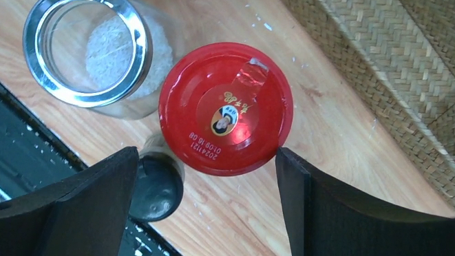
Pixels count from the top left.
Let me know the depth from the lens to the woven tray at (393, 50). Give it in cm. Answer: Its depth is about 27.7 cm.
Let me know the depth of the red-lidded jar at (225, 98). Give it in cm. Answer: Its depth is about 14.0 cm.
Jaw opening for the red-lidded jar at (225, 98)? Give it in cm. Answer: Roughly 6.4 cm.
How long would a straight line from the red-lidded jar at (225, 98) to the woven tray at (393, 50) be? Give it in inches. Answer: Roughly 8.7 in in a straight line.
